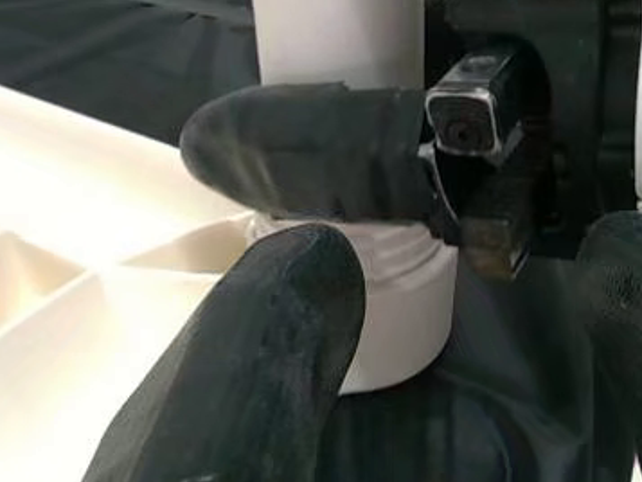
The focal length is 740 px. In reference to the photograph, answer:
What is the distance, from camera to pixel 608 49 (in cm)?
10.9

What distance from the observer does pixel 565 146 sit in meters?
0.117

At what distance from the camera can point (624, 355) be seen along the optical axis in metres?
0.080

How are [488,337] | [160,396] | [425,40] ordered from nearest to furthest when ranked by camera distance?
[160,396]
[425,40]
[488,337]

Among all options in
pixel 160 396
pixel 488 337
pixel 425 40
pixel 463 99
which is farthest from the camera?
pixel 488 337

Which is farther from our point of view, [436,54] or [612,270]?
[436,54]

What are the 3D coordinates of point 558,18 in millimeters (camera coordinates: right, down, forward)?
(37, -35, 110)

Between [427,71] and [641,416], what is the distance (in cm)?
9.8

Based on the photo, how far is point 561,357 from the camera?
0.649ft

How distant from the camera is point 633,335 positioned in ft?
0.254

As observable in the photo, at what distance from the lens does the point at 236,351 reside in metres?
0.067

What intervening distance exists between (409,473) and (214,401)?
12.4 centimetres

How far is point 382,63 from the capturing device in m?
0.149

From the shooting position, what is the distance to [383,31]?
0.147 metres

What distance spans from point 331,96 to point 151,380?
0.258ft

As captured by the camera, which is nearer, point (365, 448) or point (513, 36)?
point (513, 36)

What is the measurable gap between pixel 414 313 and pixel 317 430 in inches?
4.24

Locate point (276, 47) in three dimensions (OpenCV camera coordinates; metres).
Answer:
(-0.009, -0.040, 0.153)

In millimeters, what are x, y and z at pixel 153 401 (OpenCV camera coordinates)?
(-14, 14, 65)

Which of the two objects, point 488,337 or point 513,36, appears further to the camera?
point 488,337

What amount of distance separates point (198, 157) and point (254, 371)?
9.6cm

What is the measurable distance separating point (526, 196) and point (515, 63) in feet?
0.070

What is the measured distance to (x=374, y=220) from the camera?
137 millimetres
